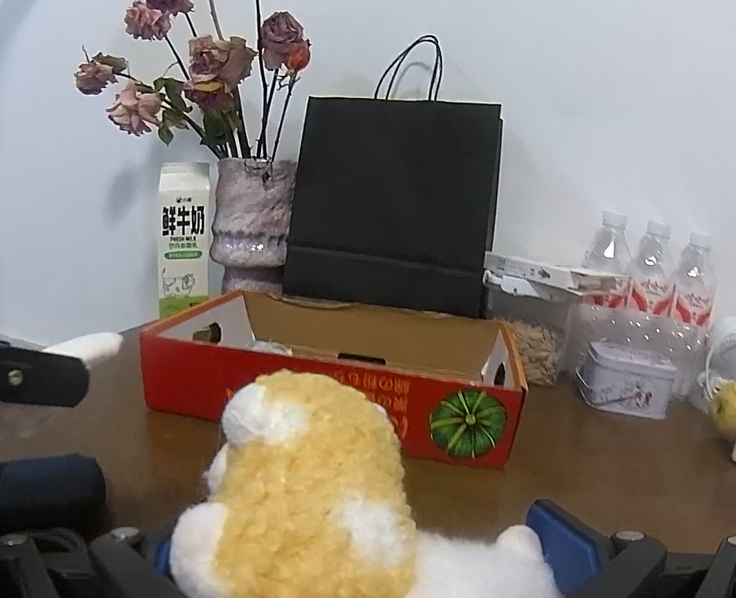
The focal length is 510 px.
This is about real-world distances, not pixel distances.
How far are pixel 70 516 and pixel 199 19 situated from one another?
82.1cm

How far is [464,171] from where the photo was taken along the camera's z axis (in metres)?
0.571

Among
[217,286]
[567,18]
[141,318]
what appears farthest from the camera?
[141,318]

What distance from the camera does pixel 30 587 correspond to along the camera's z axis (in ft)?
0.193

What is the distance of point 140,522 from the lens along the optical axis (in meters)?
0.275

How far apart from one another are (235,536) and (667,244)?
2.224 ft

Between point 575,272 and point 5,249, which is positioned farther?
point 5,249

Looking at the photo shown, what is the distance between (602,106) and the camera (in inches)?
23.92

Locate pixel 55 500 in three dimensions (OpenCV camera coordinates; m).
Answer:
(-0.183, 0.108, 0.241)

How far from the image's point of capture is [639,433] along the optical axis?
47.0 cm

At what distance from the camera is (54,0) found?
0.881 m

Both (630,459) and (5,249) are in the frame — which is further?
(5,249)

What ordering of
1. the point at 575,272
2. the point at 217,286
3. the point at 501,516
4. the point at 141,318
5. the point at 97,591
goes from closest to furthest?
the point at 97,591
the point at 501,516
the point at 575,272
the point at 217,286
the point at 141,318

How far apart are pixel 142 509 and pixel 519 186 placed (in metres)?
0.588

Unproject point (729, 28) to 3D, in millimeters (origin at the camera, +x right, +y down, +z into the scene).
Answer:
(495, -411, 519)

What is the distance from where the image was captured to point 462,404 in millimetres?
374

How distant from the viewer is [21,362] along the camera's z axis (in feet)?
0.421

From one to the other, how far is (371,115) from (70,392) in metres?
0.537

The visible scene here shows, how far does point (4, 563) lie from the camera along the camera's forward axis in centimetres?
6.5

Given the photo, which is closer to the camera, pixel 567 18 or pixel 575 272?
pixel 575 272

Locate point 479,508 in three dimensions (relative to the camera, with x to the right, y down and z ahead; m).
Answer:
(0.077, 0.142, 0.327)

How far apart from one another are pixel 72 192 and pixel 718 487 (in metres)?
1.150

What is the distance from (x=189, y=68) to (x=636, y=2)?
0.594 m
